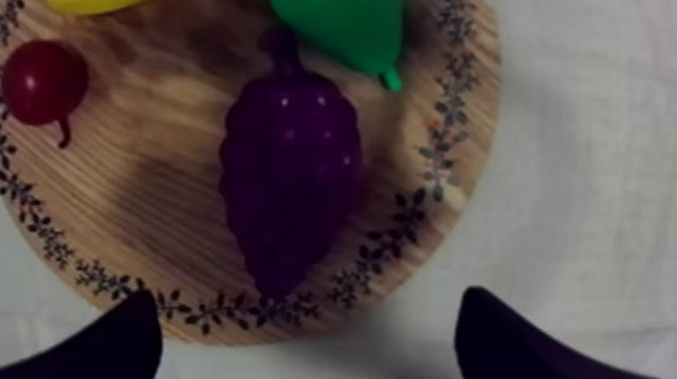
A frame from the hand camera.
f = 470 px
1. What depth does the camera see the grapes at (290, 179) at (centimetres)?
about 19.5 cm
2. What depth does the camera see the spot at (133, 63) at (centimetres)?
about 23.2 cm
3. What depth does the camera see the spot at (221, 308) at (centimetres)?
about 25.1 cm
4. What depth does the camera see the spot at (383, 45) at (centimetres)?
about 19.8 cm
5. What depth does the camera see the spot at (595, 115) at (centimetres)?
about 24.0 cm
